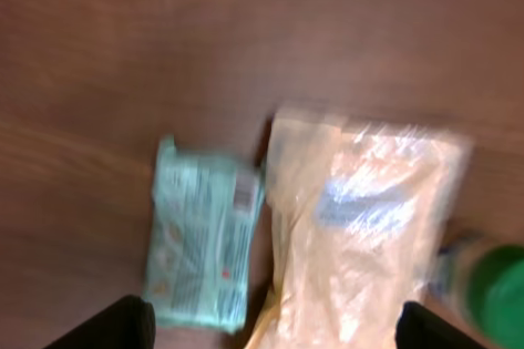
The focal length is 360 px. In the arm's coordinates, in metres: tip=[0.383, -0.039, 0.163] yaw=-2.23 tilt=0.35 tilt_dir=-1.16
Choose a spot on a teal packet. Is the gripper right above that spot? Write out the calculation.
Teal packet: pixel (208, 192)
Where the gripper would land: (233, 205)
Error right in the picture ≈ -0.016 m
Error up in the picture ≈ 0.009 m
Picture right, in the arm's axes = (cos(yaw), sin(yaw)) = (cos(-2.23), sin(-2.23)) = (-0.612, -0.790)
Picture up, in the arm's axes = (-sin(yaw), cos(yaw)) = (0.790, -0.612)
Move = error right × picture right + error up × picture up = -0.016 × (-0.612, -0.790) + 0.009 × (0.790, -0.612) = (0.017, 0.007) m
Goal = tip + move = (0.383, -0.039) + (0.017, 0.007) = (0.400, -0.032) m
Length of the move = √(0.017² + 0.007²) = 0.018 m
Lined up (within 0.02 m)? 0.018 < 0.02, so yes
